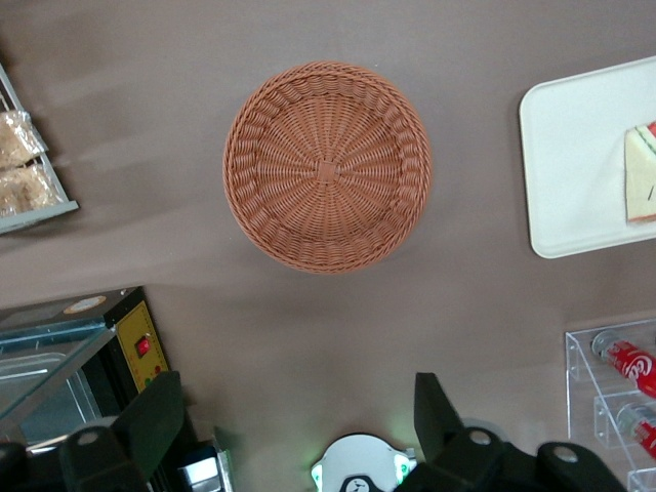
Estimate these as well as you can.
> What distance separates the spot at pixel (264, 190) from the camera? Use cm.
61 cm.
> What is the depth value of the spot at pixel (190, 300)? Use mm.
It's roughly 680 mm from the lens.
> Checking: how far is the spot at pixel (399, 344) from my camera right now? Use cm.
Close to 69 cm.
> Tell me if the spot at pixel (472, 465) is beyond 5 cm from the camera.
yes
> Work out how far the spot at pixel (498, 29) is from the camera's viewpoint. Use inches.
Somewhere near 22 in.
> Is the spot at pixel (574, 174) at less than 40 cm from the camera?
no
